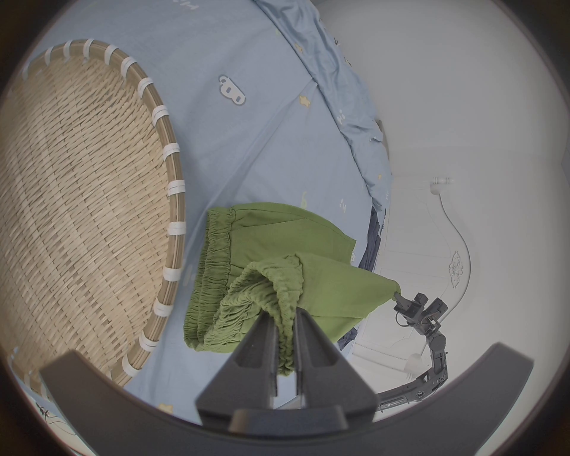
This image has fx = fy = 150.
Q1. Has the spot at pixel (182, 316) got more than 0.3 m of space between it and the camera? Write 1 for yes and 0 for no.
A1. 0

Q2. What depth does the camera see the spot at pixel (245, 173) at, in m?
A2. Roughly 0.201 m.

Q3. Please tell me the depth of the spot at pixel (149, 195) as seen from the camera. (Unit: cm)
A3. Close to 9.3 cm.

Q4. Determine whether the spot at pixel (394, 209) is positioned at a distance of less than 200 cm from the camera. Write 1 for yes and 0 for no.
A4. 1

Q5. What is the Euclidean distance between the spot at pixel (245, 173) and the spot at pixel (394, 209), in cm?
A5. Looks like 124.4 cm.

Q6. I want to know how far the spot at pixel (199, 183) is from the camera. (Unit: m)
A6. About 0.156 m from the camera.

